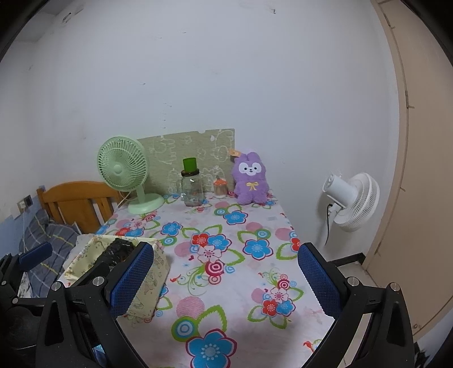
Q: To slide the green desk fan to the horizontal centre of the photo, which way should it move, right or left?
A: Right.
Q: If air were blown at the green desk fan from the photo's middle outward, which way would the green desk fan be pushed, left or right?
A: Left.
